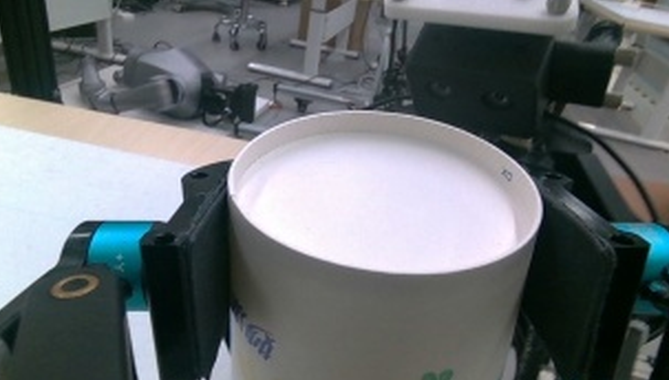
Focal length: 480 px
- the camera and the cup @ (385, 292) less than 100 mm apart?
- Yep
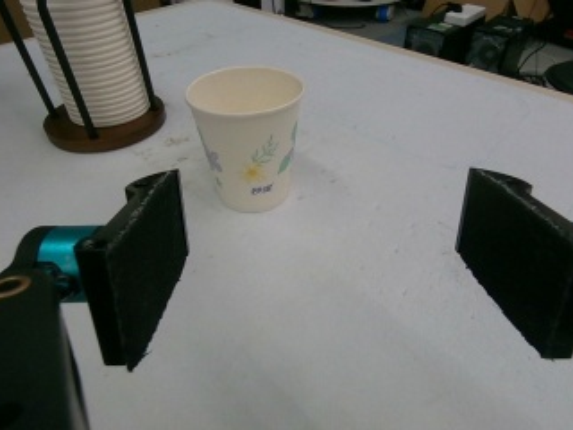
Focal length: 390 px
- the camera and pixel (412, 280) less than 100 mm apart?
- Nope
